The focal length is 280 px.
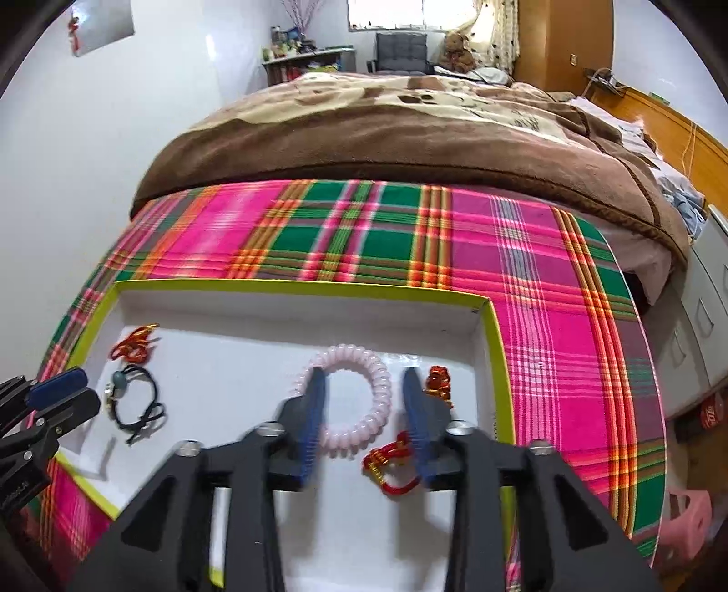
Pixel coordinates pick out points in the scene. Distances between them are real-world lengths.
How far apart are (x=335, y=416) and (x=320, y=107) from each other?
81.7cm

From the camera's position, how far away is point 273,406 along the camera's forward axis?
0.454 feet

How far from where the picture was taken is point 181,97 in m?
1.087

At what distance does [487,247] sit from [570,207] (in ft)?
1.444

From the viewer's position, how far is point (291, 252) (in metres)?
0.215

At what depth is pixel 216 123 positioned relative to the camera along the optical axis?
0.611 m

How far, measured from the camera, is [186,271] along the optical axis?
21.5 centimetres

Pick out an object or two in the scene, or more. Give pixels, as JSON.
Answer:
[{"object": "pink coil hair tie", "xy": [360, 401]}, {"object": "red beaded bracelet", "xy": [394, 465]}, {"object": "pink stool", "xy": [687, 515]}]

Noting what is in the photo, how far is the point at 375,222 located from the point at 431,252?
57mm

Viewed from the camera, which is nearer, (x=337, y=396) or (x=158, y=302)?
(x=337, y=396)

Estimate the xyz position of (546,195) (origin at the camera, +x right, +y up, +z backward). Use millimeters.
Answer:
(376, 224, -447)

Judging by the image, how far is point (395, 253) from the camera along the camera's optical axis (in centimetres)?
20.5

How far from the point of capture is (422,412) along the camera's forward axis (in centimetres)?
9.0

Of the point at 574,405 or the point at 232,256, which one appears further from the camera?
the point at 232,256

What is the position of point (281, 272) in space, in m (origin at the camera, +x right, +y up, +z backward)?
(-0.060, 0.025, -0.203)

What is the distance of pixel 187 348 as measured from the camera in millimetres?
163

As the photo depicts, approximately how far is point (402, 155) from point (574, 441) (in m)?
0.545

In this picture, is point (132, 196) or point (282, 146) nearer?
point (282, 146)
